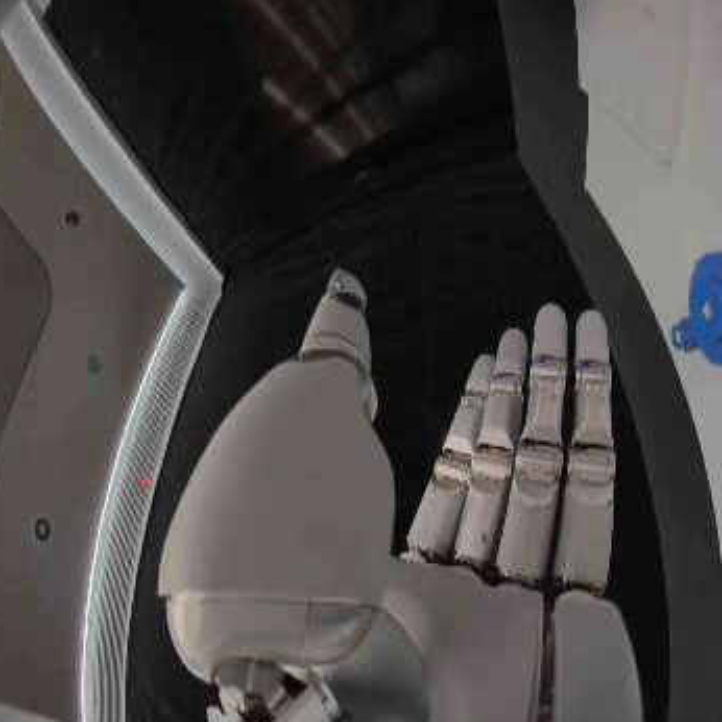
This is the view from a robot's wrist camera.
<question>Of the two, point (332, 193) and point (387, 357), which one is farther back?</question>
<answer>Point (332, 193).</answer>
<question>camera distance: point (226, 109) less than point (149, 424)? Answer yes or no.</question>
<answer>Yes.</answer>
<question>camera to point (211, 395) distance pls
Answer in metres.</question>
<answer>About 1.36 m.</answer>
